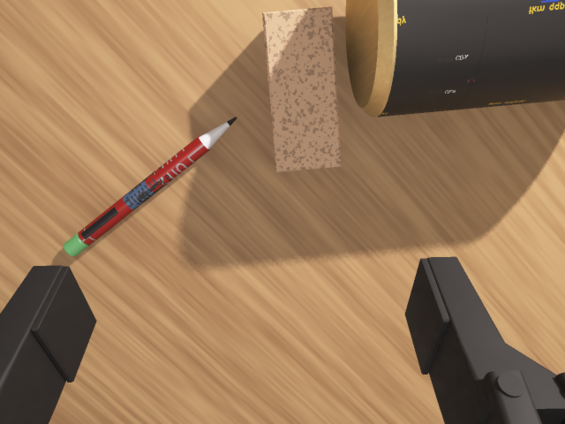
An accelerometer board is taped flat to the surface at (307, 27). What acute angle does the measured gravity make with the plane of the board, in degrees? 90°
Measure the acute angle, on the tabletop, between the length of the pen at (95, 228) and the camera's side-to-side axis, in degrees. 37°
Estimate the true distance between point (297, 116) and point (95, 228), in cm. 11.0 cm
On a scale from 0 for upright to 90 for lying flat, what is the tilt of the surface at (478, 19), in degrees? 79°
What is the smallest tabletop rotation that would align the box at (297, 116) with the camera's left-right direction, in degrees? 85°
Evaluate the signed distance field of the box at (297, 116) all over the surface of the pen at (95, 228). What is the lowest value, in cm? 1.6 cm
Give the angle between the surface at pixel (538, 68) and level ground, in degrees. 41°
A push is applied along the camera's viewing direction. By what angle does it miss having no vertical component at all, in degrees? 78°
